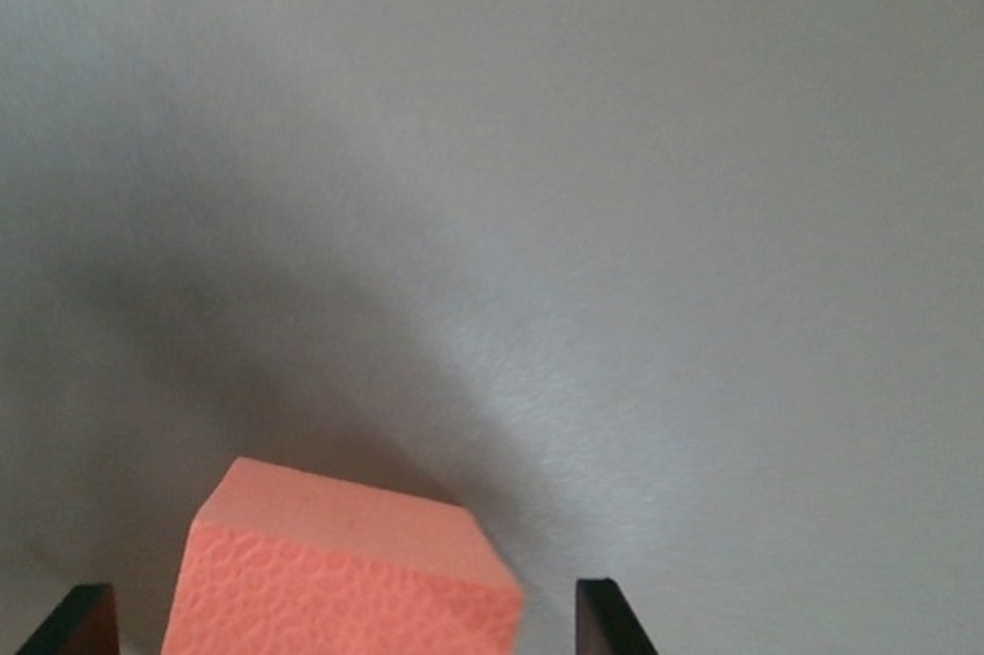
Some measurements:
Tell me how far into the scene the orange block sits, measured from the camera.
135 mm

